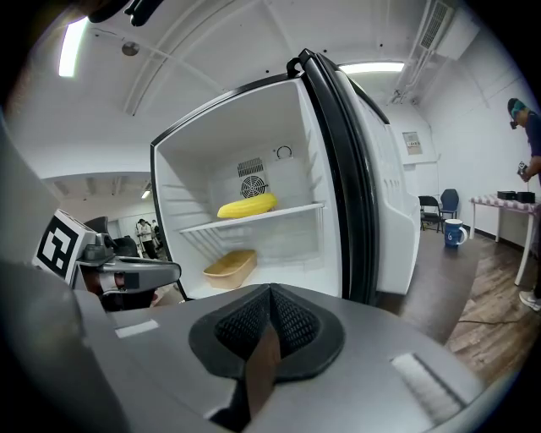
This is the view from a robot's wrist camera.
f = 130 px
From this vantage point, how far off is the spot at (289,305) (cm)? 7.3 cm
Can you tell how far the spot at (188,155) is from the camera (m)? 0.335 m
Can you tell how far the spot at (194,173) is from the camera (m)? 0.387 m
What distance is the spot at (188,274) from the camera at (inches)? 12.1 in
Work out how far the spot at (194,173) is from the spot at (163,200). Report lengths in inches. 6.1 in
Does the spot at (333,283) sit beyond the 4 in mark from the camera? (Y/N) Y
